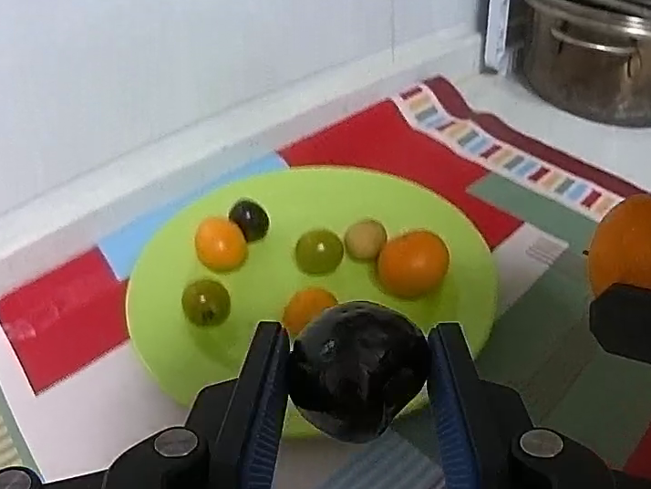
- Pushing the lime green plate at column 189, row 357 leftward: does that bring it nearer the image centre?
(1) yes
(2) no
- (2) no
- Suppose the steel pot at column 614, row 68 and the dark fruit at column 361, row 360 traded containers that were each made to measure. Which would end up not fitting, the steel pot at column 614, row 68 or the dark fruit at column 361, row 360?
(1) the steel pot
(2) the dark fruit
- (1) the steel pot
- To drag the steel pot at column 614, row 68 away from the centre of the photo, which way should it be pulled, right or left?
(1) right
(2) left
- (1) right
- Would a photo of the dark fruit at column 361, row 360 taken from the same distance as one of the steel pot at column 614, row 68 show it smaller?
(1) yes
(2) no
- (1) yes
